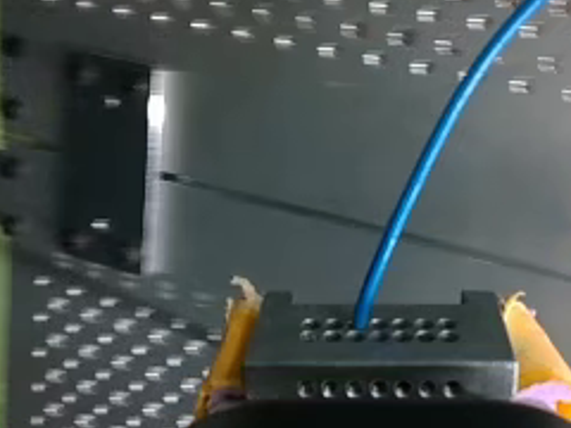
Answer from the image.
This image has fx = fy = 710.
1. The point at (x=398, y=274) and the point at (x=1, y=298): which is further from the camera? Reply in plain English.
It would be the point at (x=1, y=298).
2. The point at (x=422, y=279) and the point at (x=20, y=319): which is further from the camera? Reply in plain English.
It would be the point at (x=20, y=319).
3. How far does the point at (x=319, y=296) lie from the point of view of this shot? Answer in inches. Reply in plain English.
The depth is 12.6in.
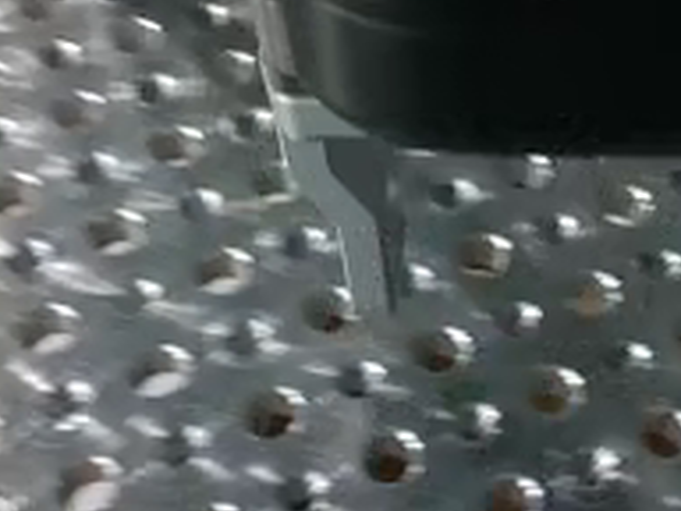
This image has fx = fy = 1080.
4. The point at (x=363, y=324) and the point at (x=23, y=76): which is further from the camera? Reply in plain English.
It would be the point at (x=23, y=76).
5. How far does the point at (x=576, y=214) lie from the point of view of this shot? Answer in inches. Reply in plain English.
The depth is 7.5in.
